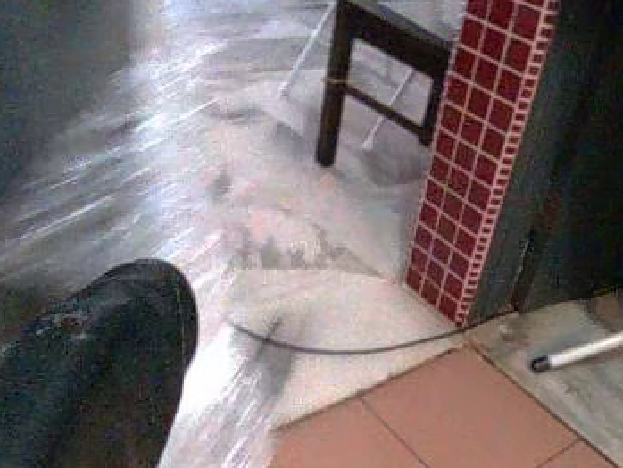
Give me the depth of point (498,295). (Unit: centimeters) 127.4
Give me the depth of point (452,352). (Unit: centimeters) 121.3
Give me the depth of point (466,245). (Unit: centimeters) 119.9
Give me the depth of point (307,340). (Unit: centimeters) 120.3
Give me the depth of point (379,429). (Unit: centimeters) 106.4
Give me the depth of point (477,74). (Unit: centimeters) 109.5
